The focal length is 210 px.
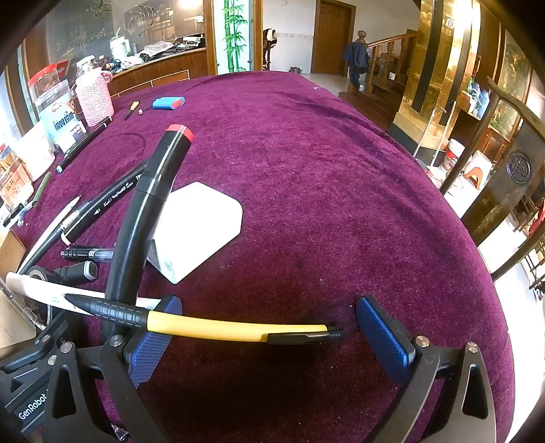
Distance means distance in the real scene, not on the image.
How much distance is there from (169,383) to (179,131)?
0.130 m

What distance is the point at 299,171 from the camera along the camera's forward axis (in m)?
0.183

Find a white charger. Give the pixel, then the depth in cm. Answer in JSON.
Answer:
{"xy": [198, 232], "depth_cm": 10.8}

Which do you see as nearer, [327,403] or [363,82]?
[327,403]

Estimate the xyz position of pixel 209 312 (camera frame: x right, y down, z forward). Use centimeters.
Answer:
(-3.3, 4.4, 10.9)

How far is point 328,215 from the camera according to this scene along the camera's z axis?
15.2cm

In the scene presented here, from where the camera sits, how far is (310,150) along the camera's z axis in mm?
206

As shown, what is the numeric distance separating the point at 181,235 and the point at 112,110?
50.0 centimetres

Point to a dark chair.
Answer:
[511,170]

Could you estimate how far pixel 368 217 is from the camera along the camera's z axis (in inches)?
5.96

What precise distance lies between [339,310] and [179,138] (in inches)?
4.89

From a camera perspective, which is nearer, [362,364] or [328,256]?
[362,364]

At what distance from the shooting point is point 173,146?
0.276 feet

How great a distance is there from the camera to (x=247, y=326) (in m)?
0.085

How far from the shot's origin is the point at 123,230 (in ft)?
0.259

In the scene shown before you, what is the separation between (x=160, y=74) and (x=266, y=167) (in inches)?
42.79

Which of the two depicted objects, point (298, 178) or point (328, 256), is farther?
point (298, 178)

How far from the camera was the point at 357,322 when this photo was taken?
4.11 inches

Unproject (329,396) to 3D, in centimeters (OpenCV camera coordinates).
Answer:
(3.1, 8.4, 8.1)
